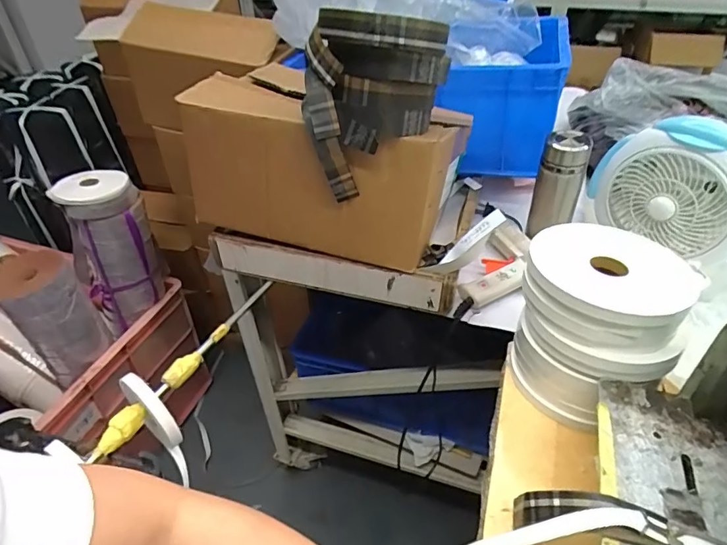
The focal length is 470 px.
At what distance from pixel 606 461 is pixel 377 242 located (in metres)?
0.394

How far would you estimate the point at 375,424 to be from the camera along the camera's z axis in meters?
1.165

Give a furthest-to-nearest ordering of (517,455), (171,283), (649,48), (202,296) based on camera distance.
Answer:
(649,48)
(202,296)
(171,283)
(517,455)

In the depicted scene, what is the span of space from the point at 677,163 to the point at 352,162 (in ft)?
1.636

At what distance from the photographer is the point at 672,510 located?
380mm

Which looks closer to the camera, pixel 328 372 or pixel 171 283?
pixel 328 372

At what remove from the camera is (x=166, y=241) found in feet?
4.667

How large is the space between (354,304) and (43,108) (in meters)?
0.965

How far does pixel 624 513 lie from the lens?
0.370 meters

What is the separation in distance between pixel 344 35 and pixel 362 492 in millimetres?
1200

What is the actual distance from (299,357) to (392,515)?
571 mm

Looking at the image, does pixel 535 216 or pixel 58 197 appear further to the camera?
pixel 58 197

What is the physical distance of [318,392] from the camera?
3.465 ft

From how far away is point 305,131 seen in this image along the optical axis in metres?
0.618

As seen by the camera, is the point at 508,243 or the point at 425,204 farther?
the point at 508,243

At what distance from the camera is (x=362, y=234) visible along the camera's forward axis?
707mm

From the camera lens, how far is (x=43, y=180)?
1.328 meters

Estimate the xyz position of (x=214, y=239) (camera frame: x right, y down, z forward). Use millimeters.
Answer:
(-237, -53, 755)

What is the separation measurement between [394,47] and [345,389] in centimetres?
71.1

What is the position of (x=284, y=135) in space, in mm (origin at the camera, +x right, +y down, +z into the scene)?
(-107, -185, 641)

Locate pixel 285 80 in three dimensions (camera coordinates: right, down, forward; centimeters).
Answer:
(-11.9, -29.3, 72.6)

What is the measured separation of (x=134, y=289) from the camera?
3.847ft

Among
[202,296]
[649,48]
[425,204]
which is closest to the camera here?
[425,204]
